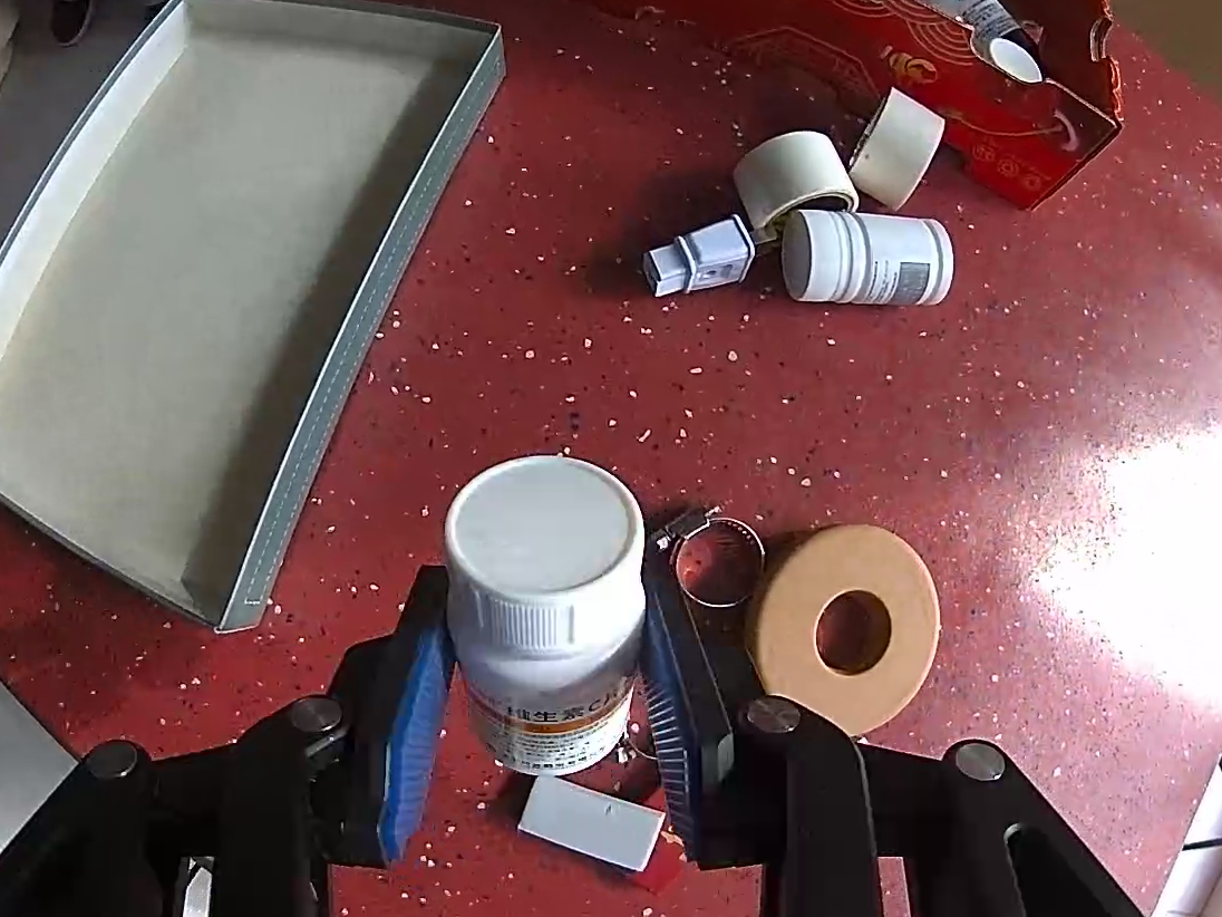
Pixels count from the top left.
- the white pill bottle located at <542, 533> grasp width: 2.9 centimetres
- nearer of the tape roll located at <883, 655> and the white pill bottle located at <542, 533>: the white pill bottle
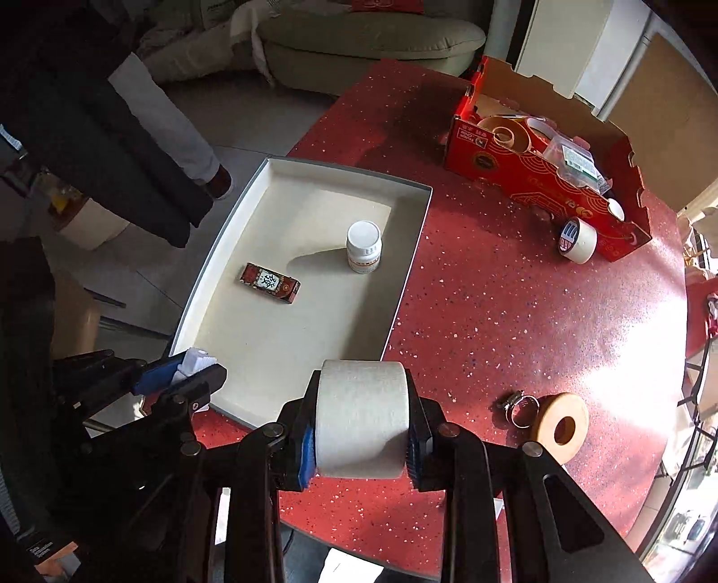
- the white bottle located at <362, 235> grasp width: 3.0 centimetres
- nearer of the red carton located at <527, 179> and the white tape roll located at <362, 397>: the white tape roll
